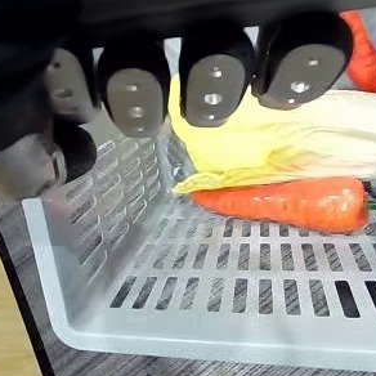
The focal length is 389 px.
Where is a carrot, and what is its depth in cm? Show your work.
Pixel: (282, 204)
Edges: (198, 206), (364, 206)
Size in pixels = 364 - 198 = 166 px
Physical size ≈ 12.6 cm
Depth = focal length · physical size / size in pixels = 389 · 12.6 / 166 = 29.5 cm
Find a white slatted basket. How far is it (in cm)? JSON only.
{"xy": [276, 315], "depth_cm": 23.3}
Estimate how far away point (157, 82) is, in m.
0.090
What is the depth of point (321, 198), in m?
0.292
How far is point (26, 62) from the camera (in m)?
0.060
